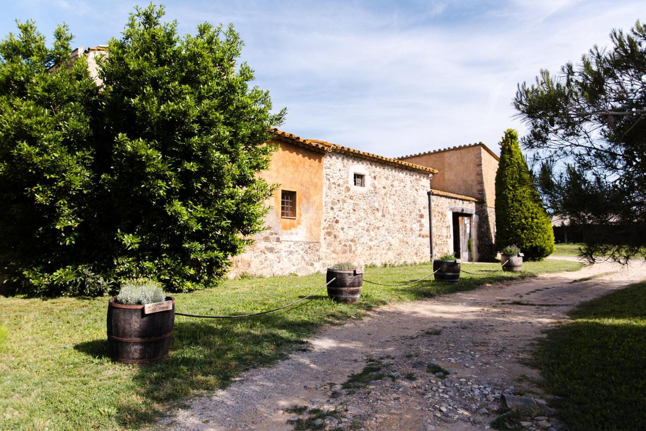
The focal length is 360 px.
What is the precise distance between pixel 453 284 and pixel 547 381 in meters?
6.67

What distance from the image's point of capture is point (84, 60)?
314 inches

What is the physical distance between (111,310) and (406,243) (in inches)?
518

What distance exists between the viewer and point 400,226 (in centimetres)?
1556

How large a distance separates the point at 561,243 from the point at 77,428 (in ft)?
114

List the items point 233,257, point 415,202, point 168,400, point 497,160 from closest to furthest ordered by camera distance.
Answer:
point 168,400 < point 233,257 < point 415,202 < point 497,160

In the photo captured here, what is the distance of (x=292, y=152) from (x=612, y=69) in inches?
347

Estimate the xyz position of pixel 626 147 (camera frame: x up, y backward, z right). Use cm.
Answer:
(72, -388, 325)

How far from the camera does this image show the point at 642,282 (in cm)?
1008

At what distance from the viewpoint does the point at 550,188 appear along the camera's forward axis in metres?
4.07

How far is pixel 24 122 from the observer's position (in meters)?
6.63

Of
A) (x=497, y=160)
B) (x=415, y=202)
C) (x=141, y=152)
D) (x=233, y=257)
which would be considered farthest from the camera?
(x=497, y=160)

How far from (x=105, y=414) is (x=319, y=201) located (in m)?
9.98

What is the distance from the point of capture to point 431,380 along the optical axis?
3742mm

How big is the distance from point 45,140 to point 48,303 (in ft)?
10.2

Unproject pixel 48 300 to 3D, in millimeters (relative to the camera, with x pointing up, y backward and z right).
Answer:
(-1697, -7277, -5508)

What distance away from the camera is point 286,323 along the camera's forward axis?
588 centimetres

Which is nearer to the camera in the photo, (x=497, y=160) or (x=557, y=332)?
(x=557, y=332)

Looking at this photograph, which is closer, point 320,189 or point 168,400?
point 168,400

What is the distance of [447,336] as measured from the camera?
5.38m

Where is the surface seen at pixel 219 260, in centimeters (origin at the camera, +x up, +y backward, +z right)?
(-106, -855, -243)

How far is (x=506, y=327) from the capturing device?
586 centimetres

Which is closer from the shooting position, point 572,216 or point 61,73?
point 572,216
